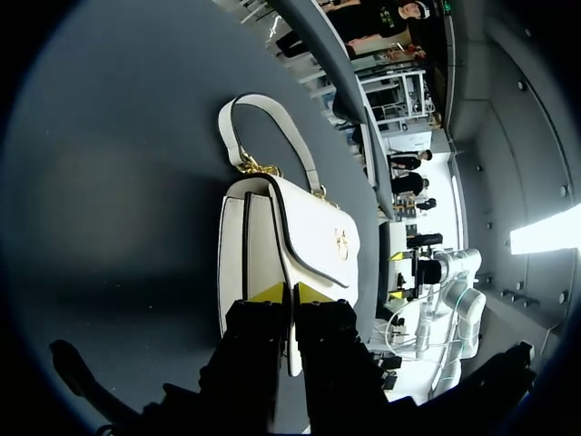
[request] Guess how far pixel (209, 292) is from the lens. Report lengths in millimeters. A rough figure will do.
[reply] 128
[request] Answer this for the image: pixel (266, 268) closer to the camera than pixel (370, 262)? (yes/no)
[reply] Yes.
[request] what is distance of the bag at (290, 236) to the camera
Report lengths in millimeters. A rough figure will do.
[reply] 119
